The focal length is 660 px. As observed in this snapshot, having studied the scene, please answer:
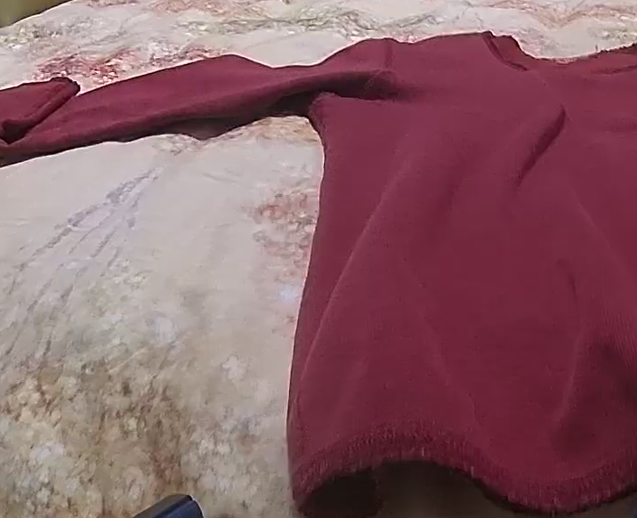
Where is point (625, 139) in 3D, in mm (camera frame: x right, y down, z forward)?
(194, -82, 394)

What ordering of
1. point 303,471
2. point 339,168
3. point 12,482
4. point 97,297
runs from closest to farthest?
point 303,471 < point 12,482 < point 97,297 < point 339,168

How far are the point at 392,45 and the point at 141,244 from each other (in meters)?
0.350

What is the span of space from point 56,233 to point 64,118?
0.643ft

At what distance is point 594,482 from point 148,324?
0.608 feet

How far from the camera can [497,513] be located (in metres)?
0.193

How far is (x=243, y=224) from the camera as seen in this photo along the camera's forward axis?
0.331 m

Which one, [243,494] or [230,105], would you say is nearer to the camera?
[243,494]

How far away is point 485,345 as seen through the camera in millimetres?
218

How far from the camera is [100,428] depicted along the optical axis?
246mm

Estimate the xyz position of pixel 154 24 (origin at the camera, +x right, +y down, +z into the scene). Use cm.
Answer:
(-23.4, -32.7, 87.2)

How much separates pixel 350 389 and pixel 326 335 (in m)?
0.027

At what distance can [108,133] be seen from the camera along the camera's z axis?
0.465 m

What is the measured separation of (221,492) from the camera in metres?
0.214

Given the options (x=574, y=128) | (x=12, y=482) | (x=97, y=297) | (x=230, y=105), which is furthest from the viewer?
(x=230, y=105)

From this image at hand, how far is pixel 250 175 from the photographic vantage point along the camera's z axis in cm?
38.2

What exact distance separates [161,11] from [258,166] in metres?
0.709

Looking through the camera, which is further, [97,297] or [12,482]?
[97,297]

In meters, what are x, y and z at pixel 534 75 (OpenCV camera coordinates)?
(0.168, -0.151, 0.504)

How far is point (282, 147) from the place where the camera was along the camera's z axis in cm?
41.5

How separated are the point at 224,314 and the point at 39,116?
0.336 meters

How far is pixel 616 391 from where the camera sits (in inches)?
7.22

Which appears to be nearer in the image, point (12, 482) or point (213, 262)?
point (12, 482)
